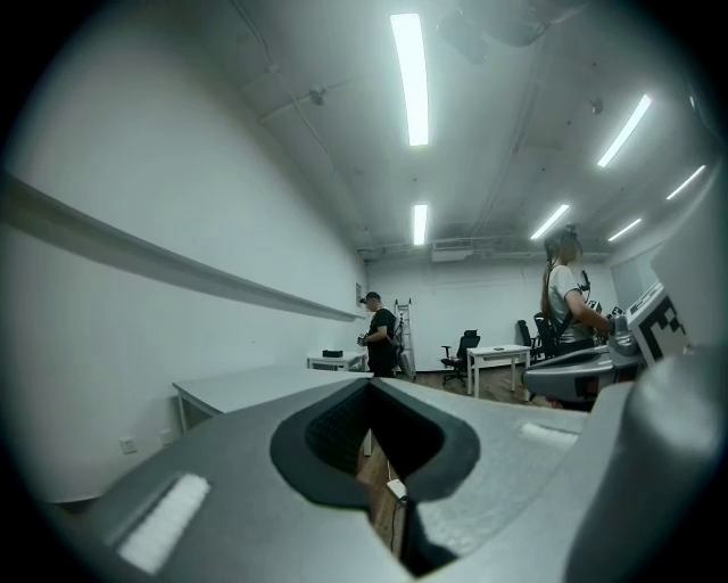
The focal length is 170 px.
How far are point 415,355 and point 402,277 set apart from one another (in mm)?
1947

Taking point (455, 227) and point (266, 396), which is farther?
point (455, 227)

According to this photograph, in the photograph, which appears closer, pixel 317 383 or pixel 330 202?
pixel 317 383

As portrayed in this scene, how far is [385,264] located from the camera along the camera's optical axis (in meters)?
4.462

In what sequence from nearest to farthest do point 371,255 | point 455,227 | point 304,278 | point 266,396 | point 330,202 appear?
point 266,396
point 304,278
point 330,202
point 455,227
point 371,255

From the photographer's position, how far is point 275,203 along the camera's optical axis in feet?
4.908

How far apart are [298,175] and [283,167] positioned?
0.287 m

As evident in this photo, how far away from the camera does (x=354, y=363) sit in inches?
87.02

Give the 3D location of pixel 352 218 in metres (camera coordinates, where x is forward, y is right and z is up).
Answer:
(2.881, -0.212, 1.349)

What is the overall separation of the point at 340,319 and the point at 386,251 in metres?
1.908

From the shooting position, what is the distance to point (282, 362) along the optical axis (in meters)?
1.601

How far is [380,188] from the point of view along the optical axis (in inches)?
95.95

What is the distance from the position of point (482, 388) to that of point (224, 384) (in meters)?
3.320

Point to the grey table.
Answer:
(257, 386)

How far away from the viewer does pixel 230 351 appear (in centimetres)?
107.2

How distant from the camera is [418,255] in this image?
429.5cm

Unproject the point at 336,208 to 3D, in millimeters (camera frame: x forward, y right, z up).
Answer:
(2643, -461, 1410)

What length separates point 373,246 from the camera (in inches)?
146.16
